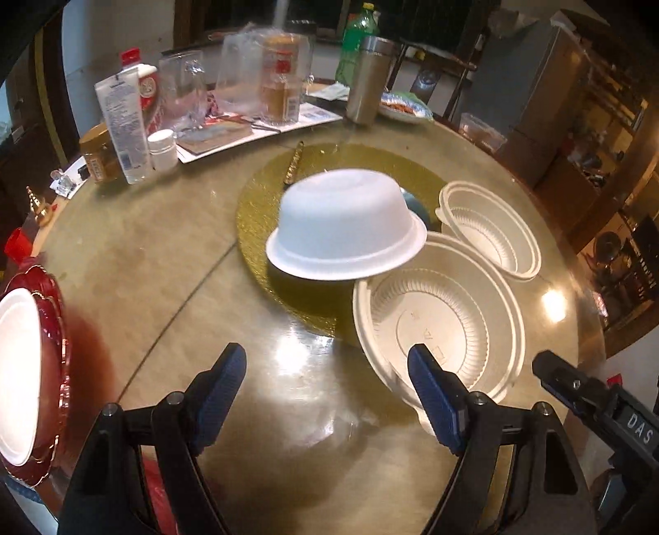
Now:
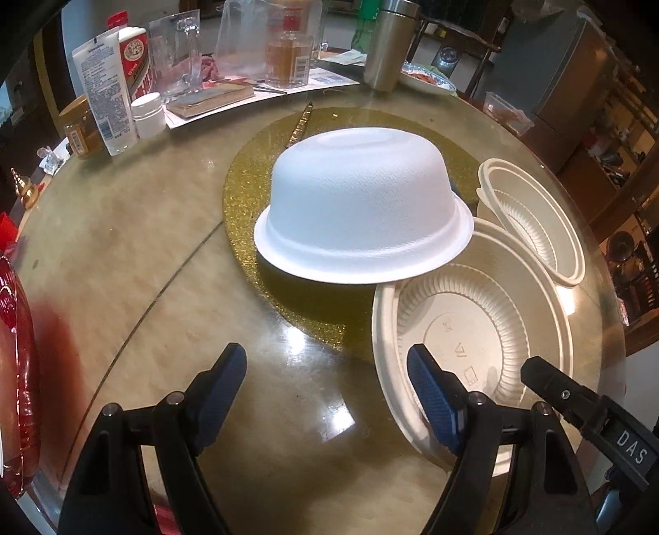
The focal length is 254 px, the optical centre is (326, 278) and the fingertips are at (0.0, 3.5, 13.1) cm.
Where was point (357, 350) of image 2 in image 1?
[348, 338]
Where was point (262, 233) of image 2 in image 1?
[272, 249]
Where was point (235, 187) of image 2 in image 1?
[245, 216]
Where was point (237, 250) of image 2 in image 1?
[250, 264]
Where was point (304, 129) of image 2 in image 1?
[298, 165]
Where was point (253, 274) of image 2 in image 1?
[265, 283]
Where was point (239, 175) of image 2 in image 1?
[247, 206]
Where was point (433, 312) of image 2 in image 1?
[403, 305]
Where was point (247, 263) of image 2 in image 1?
[260, 274]
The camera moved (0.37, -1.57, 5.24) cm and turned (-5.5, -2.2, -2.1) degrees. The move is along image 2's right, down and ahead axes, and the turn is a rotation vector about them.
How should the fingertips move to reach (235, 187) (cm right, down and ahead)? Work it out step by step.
In image 1: (245, 216)
Lens distortion: too large to triangulate
Depth ≈ 19.4 cm
Right of the camera ≈ -7.7 cm
Down from the camera ≈ -7.6 cm
Offset = (right, down, depth) - fingertips = (-7.7, -7.6, 19.4) - (0.0, 3.5, 13.1) = (-7.7, -11.1, 6.3) cm
Between the fingers? no
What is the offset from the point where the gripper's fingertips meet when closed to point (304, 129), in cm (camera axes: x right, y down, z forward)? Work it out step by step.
In image 1: (298, 165)
Lens distortion: too large to triangulate
Depth ≈ 23.7 cm
Right of the camera ≈ -2.3 cm
Down from the camera ≈ -16.0 cm
Offset = (right, down, depth) - fingertips = (-2.3, -16.0, 23.7) - (0.0, 3.5, 13.1) = (-2.3, -19.5, 10.6) cm
Between the fingers? no
